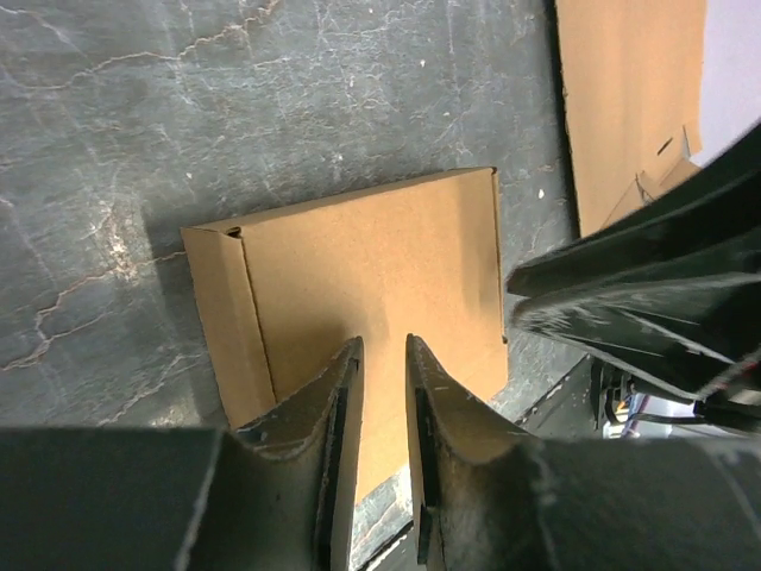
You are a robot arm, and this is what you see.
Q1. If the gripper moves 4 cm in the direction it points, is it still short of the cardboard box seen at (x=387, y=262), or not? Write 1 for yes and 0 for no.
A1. 0

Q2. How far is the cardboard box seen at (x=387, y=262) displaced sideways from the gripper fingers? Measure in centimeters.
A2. Right 0.2 cm

